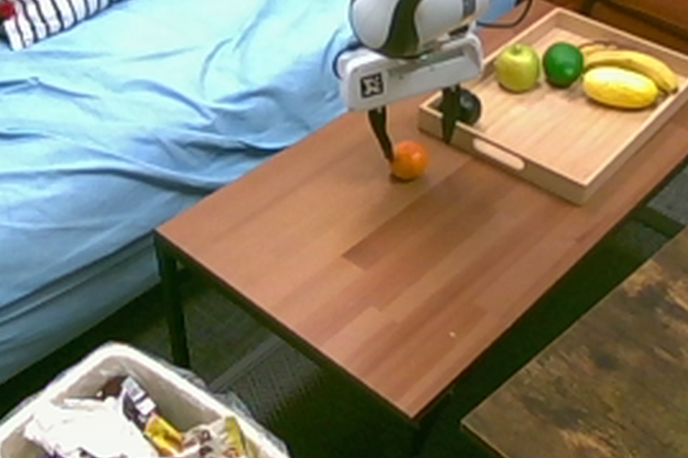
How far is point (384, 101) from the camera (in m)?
1.345
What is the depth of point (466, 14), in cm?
119.4
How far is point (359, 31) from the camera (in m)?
1.173
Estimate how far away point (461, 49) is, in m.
1.354
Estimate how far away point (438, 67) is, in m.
1.351
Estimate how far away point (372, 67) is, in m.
1.316
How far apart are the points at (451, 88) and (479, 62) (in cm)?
5.2
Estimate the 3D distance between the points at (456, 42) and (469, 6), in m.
0.144
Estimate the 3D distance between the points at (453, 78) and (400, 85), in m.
0.078
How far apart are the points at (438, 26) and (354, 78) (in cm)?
18.1
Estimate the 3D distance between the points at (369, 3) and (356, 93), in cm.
20.4
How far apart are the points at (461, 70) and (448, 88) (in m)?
0.032
